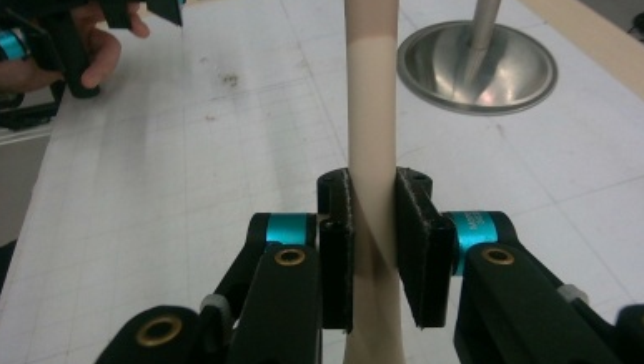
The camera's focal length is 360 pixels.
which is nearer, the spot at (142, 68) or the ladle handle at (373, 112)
It looks like the ladle handle at (373, 112) is nearer.
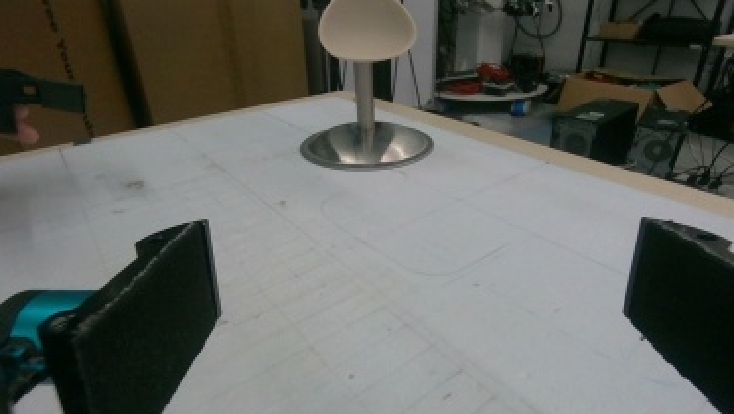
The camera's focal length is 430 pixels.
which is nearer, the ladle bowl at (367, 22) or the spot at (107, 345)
It looks like the spot at (107, 345) is nearer.
